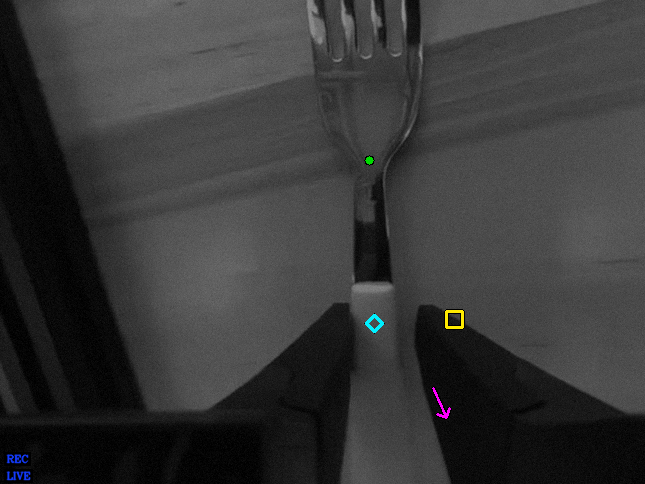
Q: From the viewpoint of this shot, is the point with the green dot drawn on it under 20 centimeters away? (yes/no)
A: Yes
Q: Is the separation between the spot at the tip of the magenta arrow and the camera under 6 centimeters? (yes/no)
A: No
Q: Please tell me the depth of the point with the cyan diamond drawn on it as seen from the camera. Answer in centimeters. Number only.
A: 9.5
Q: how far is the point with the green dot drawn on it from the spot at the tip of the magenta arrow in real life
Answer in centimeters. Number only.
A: 5.4
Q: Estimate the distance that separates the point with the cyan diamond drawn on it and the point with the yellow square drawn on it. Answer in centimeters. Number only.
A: 1.8
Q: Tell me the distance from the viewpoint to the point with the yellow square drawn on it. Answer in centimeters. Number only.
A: 9.5
